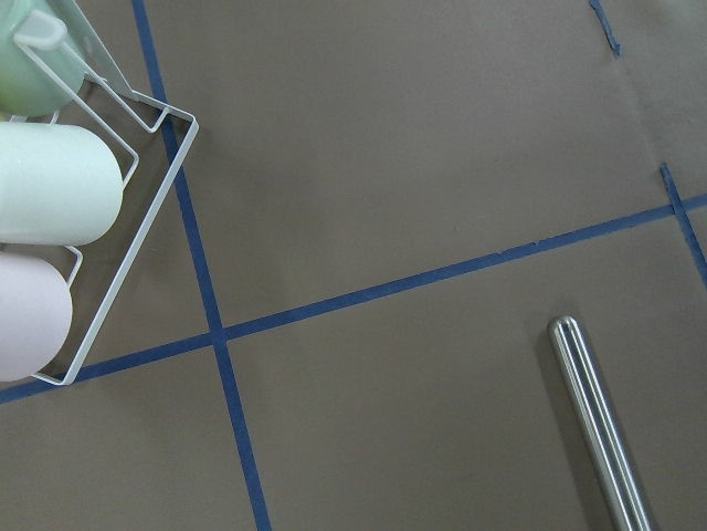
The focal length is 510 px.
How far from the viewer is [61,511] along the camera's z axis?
1.188 feet

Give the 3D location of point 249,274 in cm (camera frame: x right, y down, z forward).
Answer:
(-8.2, 0.5, 40.4)

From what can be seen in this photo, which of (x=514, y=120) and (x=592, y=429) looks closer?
(x=592, y=429)

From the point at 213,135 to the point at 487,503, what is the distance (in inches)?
14.15

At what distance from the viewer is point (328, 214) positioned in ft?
1.369

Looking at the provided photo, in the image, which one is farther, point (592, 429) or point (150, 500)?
point (592, 429)

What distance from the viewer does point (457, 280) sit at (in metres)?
0.415

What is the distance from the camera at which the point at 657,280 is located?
16.84 inches

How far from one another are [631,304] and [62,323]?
16.37 inches

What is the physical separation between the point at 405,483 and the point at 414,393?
0.066 metres

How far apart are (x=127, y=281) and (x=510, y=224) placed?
310 millimetres

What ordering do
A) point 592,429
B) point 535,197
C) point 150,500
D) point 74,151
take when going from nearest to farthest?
point 74,151 < point 150,500 < point 592,429 < point 535,197

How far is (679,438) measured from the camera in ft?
1.328

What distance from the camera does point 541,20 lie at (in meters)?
0.465

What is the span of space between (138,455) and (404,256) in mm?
249

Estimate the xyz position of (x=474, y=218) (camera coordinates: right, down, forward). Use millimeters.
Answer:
(100, -41, 426)

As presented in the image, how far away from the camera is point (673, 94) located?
462 mm

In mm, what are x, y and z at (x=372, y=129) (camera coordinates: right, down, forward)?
(16, -117, 433)

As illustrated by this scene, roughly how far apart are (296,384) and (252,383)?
33 millimetres

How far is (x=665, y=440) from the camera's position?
404mm

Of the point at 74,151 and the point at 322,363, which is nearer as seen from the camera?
the point at 74,151

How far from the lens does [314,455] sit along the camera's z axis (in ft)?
1.255

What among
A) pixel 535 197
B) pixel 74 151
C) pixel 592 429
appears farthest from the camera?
pixel 535 197
